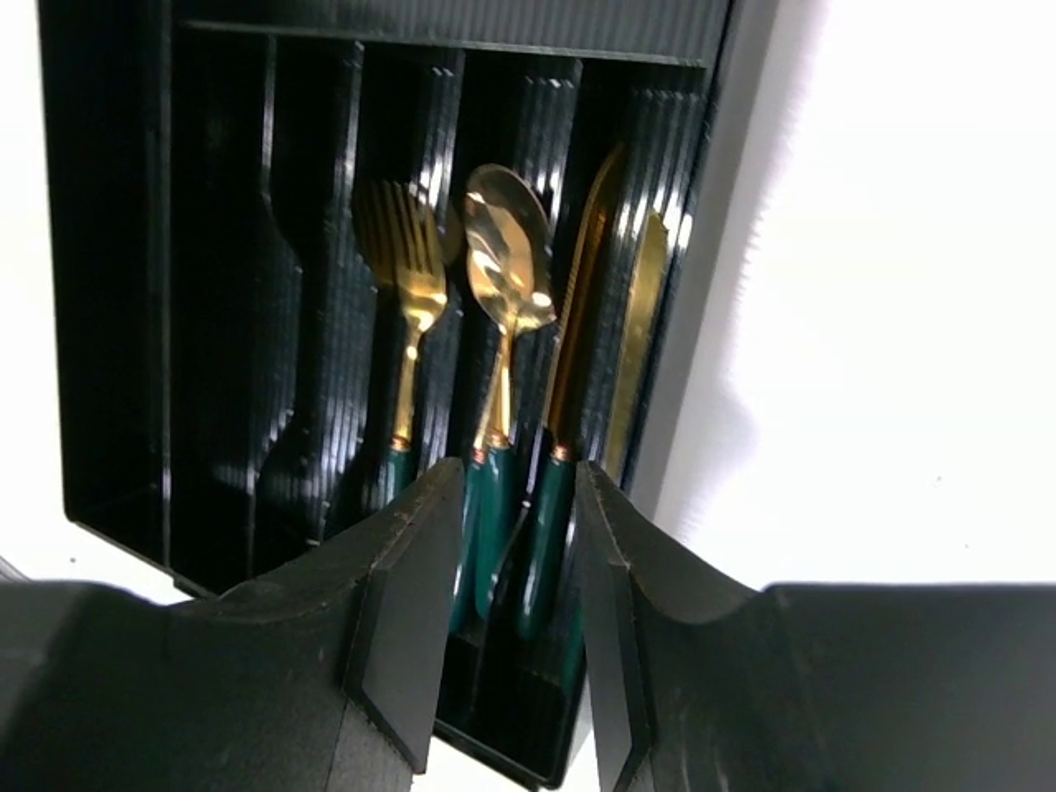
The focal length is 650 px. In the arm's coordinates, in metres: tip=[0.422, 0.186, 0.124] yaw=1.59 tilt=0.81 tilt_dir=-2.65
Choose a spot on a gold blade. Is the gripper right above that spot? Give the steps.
Gold blade: at (599, 213)
Where the gripper would land: (639, 405)
Offset right in the picture ≈ -0.015 m
Offset up in the picture ≈ 0.066 m
Picture right, in the arm's axes = (cos(yaw), sin(yaw)) = (cos(1.59), sin(1.59)) = (-0.019, 1.000)
Picture up, in the arm's axes = (-sin(yaw), cos(yaw)) = (-1.000, -0.019)
Move = offset right * picture right + offset up * picture up = -0.015 * (-0.019, 1.000) + 0.066 * (-1.000, -0.019) = (-0.066, -0.016) m
New position = tip + move = (0.422, 0.186) + (-0.066, -0.016) = (0.356, 0.170) m
Length of the move = sqrt((-0.066)^2 + (-0.016)^2) = 0.068 m
Lined up (within 0.02 m)? 0.068 >= 0.02, so no
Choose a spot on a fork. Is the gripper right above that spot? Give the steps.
Fork: at (398, 223)
Where the gripper would land: (639, 405)
Offset right in the picture ≈ -0.094 m
Offset up in the picture ≈ 0.066 m
Picture right, in the arm's axes = (cos(yaw), sin(yaw)) = (cos(1.59), sin(1.59)) = (-0.019, 1.000)
Picture up, in the arm's axes = (-sin(yaw), cos(yaw)) = (-1.000, -0.019)
Move = offset right * picture right + offset up * picture up = -0.094 * (-0.019, 1.000) + 0.066 * (-1.000, -0.019) = (-0.064, -0.095) m
New position = tip + move = (0.422, 0.186) + (-0.064, -0.095) = (0.358, 0.091) m
Length of the move = sqrt((-0.064)^2 + (-0.095)^2) = 0.115 m
Lined up (within 0.02 m)? 0.115 >= 0.02, so no
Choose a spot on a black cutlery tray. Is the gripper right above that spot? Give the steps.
Black cutlery tray: at (233, 334)
Where the gripper would land: (639, 405)
Offset right in the picture ≈ -0.197 m
Offset up in the picture ≈ 0.019 m
Picture right, in the arm's axes = (cos(yaw), sin(yaw)) = (cos(1.59), sin(1.59)) = (-0.019, 1.000)
Picture up, in the arm's axes = (-sin(yaw), cos(yaw)) = (-1.000, -0.019)
Move = offset right * picture right + offset up * picture up = -0.197 * (-0.019, 1.000) + 0.019 * (-1.000, -0.019) = (-0.015, -0.197) m
New position = tip + move = (0.422, 0.186) + (-0.015, -0.197) = (0.407, -0.011) m
Length of the move = sqrt((-0.015)^2 + (-0.197)^2) = 0.198 m
Lined up (within 0.02 m)? 0.198 >= 0.02, so no
